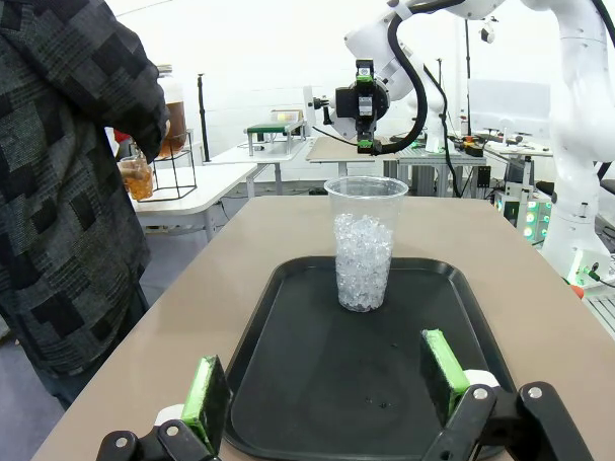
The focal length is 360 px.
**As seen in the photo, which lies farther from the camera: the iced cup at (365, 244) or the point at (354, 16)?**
point at (354, 16)

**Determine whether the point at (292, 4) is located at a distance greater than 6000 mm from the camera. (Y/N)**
N

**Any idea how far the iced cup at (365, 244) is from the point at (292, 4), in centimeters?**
375.1

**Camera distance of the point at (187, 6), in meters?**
3.418

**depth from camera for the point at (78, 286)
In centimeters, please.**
41.2

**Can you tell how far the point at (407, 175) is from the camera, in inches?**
105.7

